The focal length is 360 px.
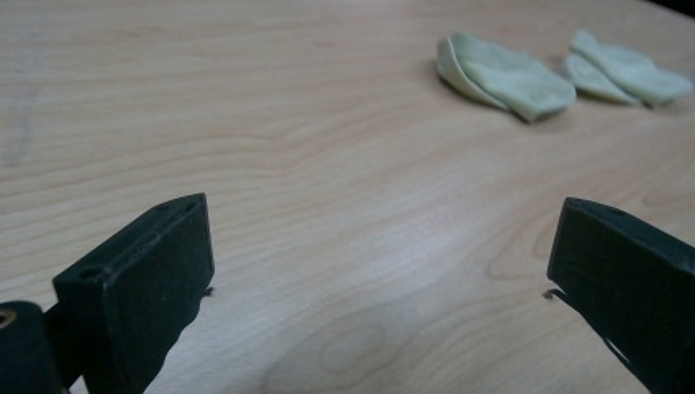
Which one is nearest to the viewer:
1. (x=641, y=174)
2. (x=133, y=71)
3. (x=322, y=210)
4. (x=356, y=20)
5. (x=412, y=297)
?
(x=412, y=297)

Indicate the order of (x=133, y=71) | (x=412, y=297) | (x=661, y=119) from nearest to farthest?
(x=412, y=297), (x=133, y=71), (x=661, y=119)

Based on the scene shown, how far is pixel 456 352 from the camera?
0.13 m

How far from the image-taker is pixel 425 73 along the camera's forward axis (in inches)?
10.84

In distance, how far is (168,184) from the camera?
16.7cm

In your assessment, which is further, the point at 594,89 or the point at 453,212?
the point at 594,89

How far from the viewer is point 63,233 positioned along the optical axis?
0.14m

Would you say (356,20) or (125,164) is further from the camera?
(356,20)

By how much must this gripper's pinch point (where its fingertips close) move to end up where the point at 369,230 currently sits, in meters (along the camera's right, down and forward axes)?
(0.000, 0.007, 0.047)

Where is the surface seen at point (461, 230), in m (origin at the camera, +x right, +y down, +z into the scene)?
(0.053, 0.016, 0.166)

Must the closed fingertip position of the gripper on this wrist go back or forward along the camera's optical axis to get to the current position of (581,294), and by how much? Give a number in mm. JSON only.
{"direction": "back", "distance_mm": 31}

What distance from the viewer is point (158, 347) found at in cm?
6.7

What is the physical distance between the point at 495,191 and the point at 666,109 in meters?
0.21

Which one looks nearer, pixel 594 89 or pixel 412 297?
pixel 412 297

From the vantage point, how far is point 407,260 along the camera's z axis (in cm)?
15.1

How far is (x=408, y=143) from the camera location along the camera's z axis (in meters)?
0.21

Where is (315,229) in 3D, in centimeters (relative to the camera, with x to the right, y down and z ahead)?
(-1.4, 1.4, 15.8)

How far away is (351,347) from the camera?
4.86 inches

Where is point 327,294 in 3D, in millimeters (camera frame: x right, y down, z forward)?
(-8, 37, 137)

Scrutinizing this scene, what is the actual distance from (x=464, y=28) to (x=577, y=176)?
218mm

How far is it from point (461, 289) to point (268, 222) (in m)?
0.09

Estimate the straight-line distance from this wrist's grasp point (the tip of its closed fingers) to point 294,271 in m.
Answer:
0.05

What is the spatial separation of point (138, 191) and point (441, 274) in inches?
5.52

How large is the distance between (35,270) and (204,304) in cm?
6.5

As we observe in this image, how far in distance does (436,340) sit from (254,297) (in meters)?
0.07

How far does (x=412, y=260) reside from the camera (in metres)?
0.15

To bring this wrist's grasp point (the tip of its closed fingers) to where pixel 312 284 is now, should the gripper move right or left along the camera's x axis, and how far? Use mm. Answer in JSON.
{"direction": "left", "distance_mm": 23}
